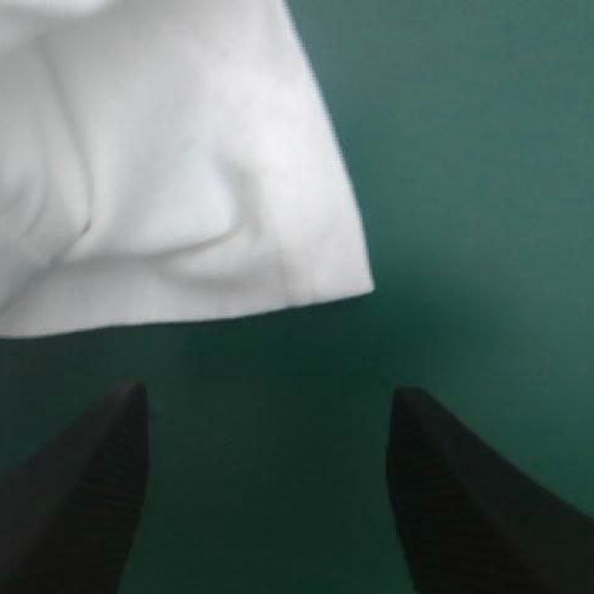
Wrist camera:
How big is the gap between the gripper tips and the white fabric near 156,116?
roughly 0.077 m

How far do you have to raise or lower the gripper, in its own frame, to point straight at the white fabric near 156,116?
up: 0.055 m

